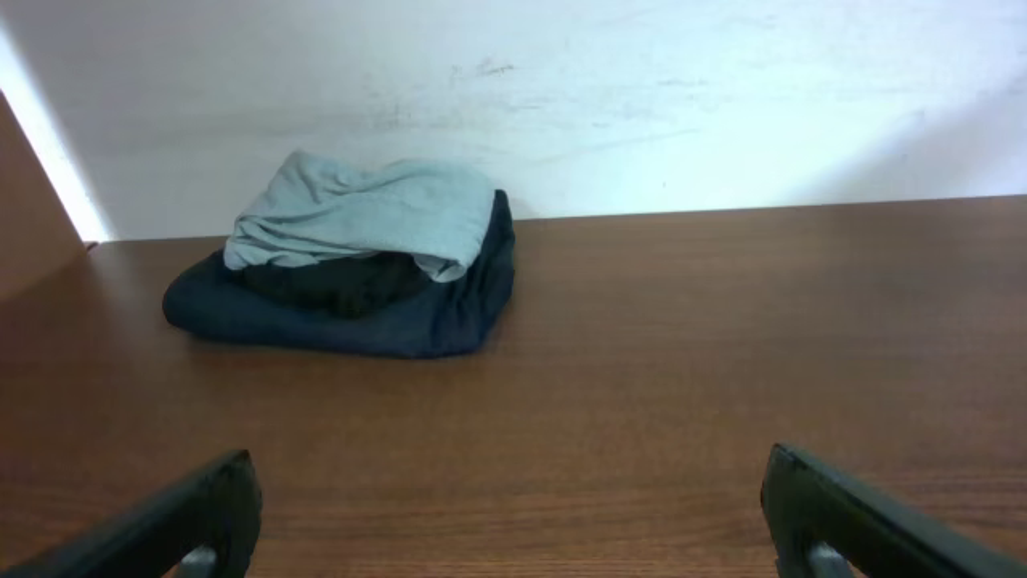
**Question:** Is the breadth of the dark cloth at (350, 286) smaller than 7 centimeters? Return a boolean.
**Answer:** true

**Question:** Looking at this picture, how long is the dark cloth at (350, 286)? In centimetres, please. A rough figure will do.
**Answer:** roughly 13 centimeters

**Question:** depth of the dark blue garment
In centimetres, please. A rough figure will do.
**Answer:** roughly 40 centimeters

